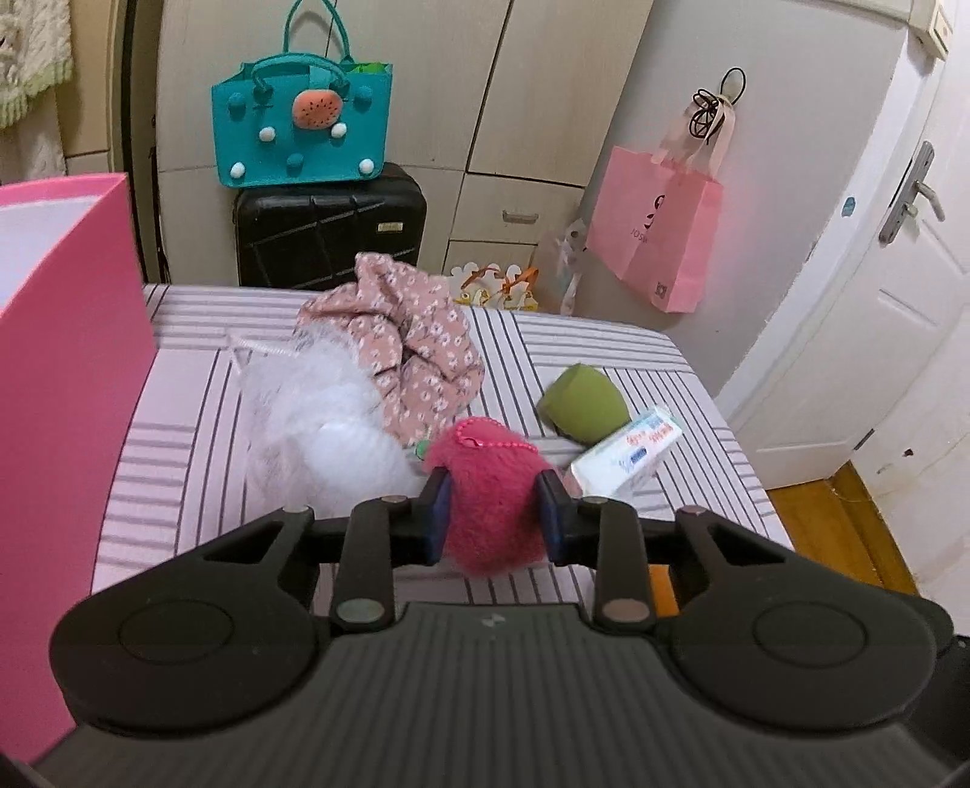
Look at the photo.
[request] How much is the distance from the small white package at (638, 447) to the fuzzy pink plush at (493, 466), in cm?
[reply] 9.3 cm
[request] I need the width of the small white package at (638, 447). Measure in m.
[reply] 0.024 m
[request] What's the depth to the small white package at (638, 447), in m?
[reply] 0.206 m
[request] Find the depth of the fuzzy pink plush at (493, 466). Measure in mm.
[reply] 144 mm
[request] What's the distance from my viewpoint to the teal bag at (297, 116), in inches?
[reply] 22.5 in
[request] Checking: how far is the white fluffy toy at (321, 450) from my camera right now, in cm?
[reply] 15.2 cm
